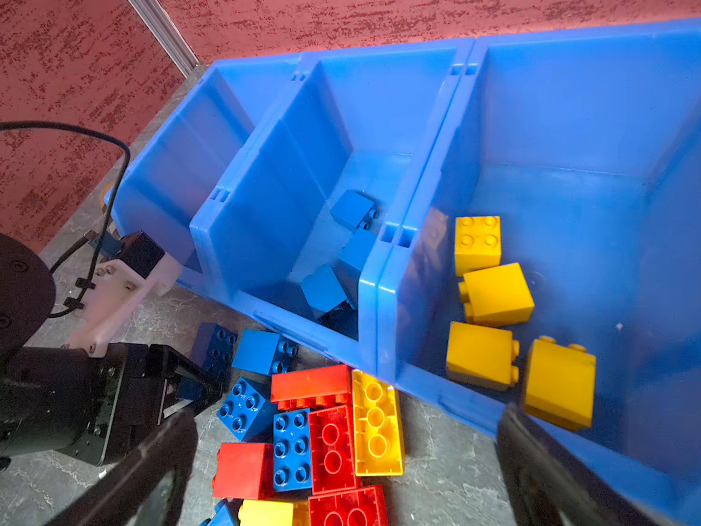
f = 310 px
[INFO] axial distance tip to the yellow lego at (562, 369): 3 in
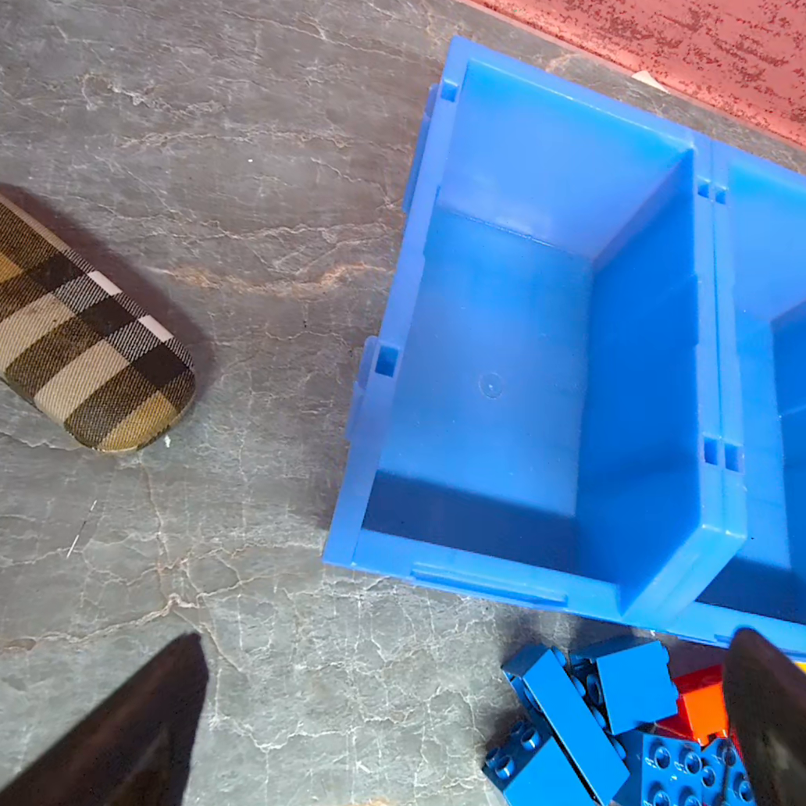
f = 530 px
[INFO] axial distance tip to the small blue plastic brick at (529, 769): 3 in
